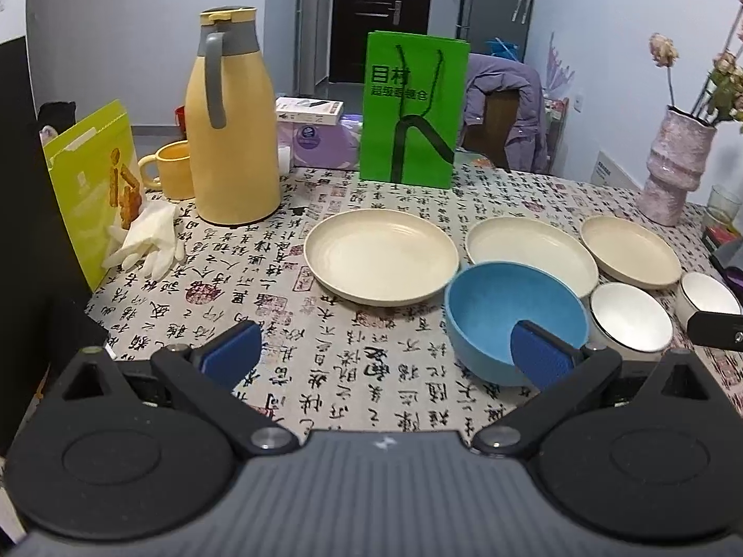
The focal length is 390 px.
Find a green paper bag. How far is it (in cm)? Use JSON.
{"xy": [413, 104], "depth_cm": 66.3}
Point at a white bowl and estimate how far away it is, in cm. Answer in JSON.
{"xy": [698, 291], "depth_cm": 45.2}
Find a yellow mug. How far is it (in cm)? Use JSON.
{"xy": [172, 158], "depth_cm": 64.2}
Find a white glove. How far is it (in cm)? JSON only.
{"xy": [151, 236], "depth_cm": 46.7}
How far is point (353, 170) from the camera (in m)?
0.770
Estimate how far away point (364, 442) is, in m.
0.059
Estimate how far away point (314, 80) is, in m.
4.237
